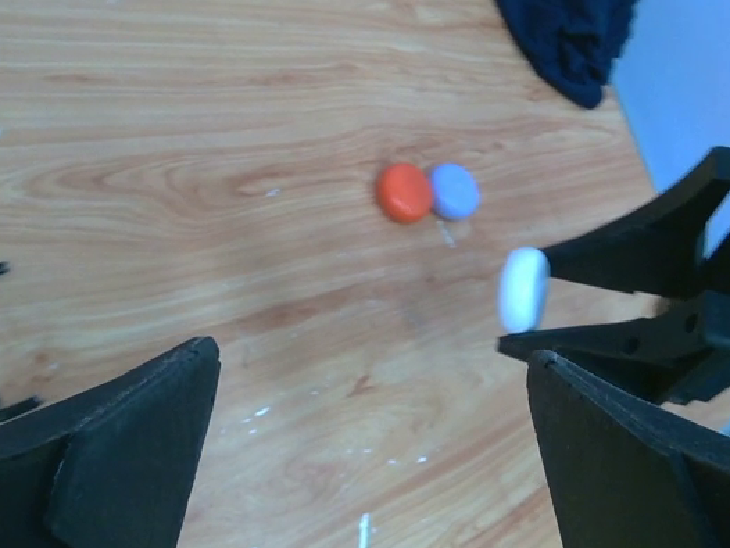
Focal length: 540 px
how far away is the point at (244,452) from the camera in this shot -> About 12.6 inches
what depth is the point at (58,233) at -> About 11.9 inches
How much greater is the camera distance to the point at (543,181) than to the point at (700,375)? -> About 13.9 inches
Estimate depth: the point at (128,440). -> About 3.8 inches
Estimate the distance from the camera to the point at (553,464). -> About 4.9 inches
Tell me if the point at (469,206) is beyond 10 inches from the camera. Yes or no? -> Yes
